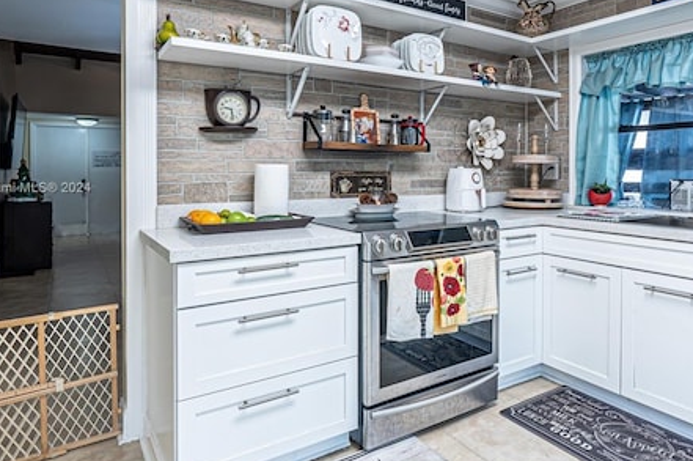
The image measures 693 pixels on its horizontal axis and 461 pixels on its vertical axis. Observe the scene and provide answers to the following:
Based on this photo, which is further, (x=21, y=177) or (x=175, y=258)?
(x=21, y=177)

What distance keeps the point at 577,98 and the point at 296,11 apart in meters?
1.96

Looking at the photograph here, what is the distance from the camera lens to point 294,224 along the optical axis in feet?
7.42

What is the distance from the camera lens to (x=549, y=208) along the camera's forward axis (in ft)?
10.3

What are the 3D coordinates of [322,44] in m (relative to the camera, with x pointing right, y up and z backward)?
(-0.11, 0.91, -2.35)

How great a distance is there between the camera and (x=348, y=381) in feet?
6.92

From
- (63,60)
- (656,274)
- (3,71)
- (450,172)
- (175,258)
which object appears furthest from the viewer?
(63,60)

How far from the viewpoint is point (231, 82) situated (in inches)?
95.1

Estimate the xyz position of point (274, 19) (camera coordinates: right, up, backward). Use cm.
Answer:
(-37, 109, -249)

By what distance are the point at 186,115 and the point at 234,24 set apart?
519 mm

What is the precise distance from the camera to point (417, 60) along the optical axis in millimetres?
2621

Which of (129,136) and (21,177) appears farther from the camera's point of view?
(21,177)

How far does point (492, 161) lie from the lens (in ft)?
10.8

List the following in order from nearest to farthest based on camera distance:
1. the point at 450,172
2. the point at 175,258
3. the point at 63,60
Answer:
the point at 175,258
the point at 450,172
the point at 63,60

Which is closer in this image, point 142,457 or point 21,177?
point 142,457

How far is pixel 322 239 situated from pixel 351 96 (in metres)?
1.13

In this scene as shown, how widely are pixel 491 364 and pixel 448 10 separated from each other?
6.73 ft

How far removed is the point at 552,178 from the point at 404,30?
4.84ft

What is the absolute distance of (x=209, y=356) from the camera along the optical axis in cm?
181

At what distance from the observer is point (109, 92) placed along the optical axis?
7.58 metres

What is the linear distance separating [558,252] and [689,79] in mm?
1222

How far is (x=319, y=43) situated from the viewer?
2.35 m

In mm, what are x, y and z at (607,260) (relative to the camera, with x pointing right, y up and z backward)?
(1296, -147, -2341)
